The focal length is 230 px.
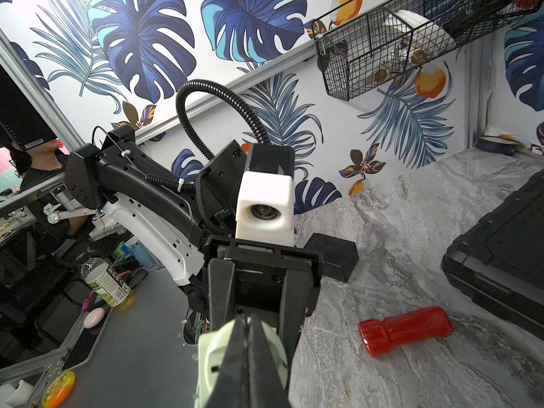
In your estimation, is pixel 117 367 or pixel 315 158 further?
pixel 315 158

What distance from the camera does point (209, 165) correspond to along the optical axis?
0.824 feet

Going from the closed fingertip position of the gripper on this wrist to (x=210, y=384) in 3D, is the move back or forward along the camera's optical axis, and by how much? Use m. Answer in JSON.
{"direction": "back", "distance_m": 0.017}

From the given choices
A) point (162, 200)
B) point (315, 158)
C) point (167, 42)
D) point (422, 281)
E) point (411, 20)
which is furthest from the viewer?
point (315, 158)

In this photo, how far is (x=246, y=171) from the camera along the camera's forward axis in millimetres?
159

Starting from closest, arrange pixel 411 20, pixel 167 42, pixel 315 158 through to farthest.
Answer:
pixel 411 20 < pixel 167 42 < pixel 315 158

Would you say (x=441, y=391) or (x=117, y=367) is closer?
(x=441, y=391)

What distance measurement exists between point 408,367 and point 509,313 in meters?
0.151

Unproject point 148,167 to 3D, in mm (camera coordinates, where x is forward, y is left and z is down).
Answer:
(306, 177, -49)

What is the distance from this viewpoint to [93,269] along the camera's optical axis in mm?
586

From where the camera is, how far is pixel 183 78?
55.9cm

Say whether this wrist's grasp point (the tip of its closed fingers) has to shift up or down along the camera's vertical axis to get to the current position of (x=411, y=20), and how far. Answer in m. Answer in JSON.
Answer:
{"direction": "up", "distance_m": 0.387}

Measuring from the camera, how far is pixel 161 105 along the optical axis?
1.907 ft

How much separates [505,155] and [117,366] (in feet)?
3.346

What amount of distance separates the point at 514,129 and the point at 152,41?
0.941m

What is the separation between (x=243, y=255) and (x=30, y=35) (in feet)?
2.418

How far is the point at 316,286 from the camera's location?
0.611 feet

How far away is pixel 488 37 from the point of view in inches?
24.08

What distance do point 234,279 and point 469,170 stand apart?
2.219 ft

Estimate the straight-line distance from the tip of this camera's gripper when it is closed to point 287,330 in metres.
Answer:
0.052

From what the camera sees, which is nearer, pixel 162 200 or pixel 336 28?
pixel 162 200

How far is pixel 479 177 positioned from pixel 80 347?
107.4cm

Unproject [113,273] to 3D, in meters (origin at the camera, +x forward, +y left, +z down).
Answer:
(0.620, 0.461, 0.187)

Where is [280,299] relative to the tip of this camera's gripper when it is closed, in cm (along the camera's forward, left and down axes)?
(8.3, -1.5, 2.0)

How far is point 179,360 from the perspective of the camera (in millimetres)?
464

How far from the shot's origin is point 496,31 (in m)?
0.600

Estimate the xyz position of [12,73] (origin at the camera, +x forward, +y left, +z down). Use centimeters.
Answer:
(47.7, 61.9, -29.0)
